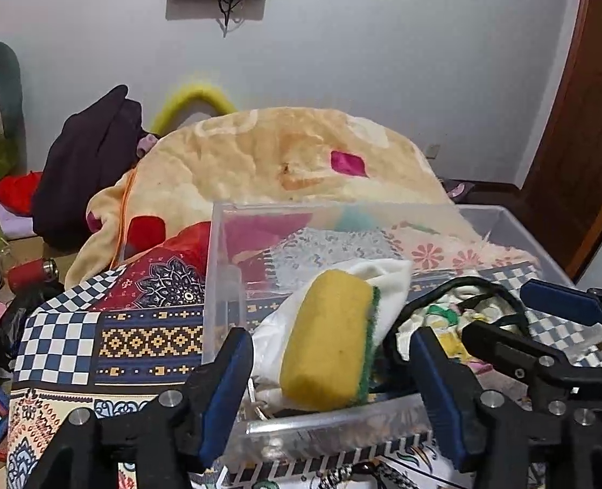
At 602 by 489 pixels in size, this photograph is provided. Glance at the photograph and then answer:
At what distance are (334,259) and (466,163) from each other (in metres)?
1.969

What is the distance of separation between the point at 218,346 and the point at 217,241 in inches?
2.85

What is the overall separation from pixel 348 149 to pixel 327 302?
65.7 cm

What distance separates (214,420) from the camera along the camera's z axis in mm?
74

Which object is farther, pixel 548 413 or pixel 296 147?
pixel 296 147

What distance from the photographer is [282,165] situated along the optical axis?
2.240ft

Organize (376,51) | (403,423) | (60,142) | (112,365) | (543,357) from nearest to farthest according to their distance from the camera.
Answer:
(543,357) < (403,423) < (112,365) < (60,142) < (376,51)

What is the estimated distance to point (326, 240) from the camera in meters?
0.257

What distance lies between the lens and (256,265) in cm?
26.3

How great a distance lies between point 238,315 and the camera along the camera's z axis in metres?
0.242

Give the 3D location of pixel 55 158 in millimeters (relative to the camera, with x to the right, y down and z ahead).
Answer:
(-590, -204, 607)

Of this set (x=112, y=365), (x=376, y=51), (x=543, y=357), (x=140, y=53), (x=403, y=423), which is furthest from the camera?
(x=376, y=51)

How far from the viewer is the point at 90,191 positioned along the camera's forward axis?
585 mm

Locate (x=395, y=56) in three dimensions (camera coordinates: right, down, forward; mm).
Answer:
(436, -914, 1372)

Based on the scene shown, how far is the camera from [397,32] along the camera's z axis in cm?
128.9

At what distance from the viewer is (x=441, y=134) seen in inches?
67.31

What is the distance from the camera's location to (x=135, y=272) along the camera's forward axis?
1.143 feet

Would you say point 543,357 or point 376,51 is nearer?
point 543,357

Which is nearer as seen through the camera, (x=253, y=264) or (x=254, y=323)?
(x=254, y=323)

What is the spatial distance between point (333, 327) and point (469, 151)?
6.804ft

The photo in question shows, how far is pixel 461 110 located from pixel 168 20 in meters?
1.582

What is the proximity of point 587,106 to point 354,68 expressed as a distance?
58.13 inches

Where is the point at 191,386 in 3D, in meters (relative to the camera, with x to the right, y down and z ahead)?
(-0.032, 0.040, 0.084)
